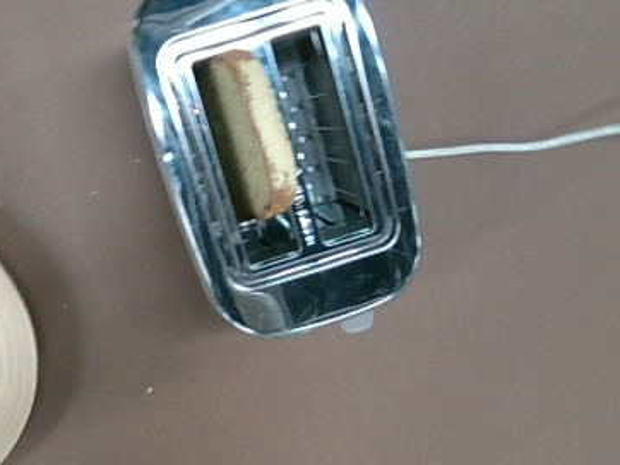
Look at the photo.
> If I'm looking through this camera, how far away is the point at (41,103) (millimetres)?
It's about 563mm away.
> Give me the range from the camera to the point at (560,82). (Unit: millimetres)
644mm.
> How much distance separates the camera from the point at (367,329) (millimetres)?
The depth is 650mm.
> From this vantage point, how far off is the point at (108,310) (millimetres)?
Looks like 603mm.
> distance camera the point at (52,373)
(Unit: millimetres)
Around 605mm.
> What is the depth value of the point at (466,2) (millimetres)?
Maybe 616mm.
